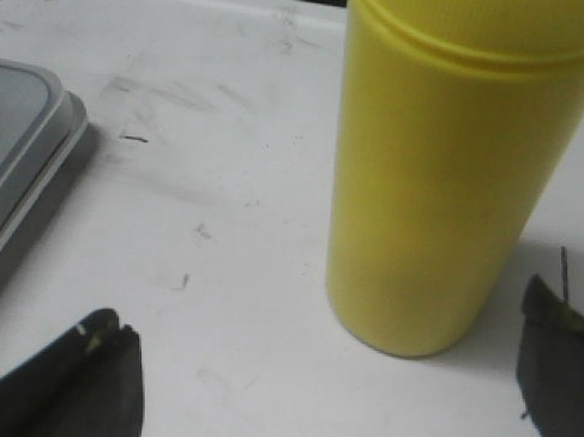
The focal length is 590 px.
Input: For this photo, is point (314,356) or point (536,123) closer to the camera?
A. point (536,123)
B. point (314,356)
Output: A
Input: Is point (480,59) nearer to the camera than point (500,389), or the other way round?
A. point (500,389)
B. point (480,59)
Output: B
Input: nearer the camera? point (132,34) or point (321,234)
A. point (132,34)
B. point (321,234)
Output: B
Input: If I'm looking through this camera, how far away is point (196,398)?
A. 0.413 meters
B. 0.220 meters
Output: B
Input: How far is it from point (536,123) over to point (132,34)?
A. 0.436 meters
B. 0.275 meters
C. 0.693 meters
Output: B
